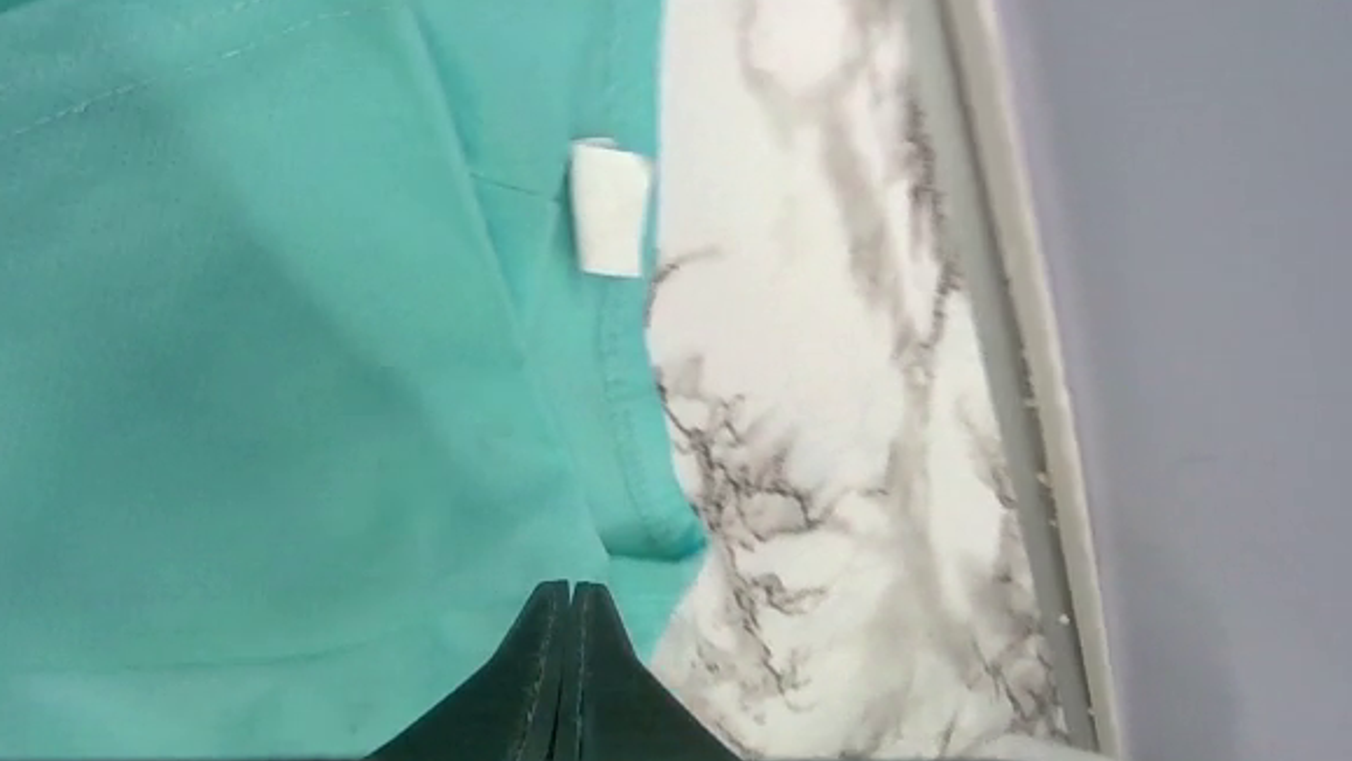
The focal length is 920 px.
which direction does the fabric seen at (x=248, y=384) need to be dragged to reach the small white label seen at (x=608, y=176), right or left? Right.
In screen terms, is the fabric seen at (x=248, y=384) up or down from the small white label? Down.
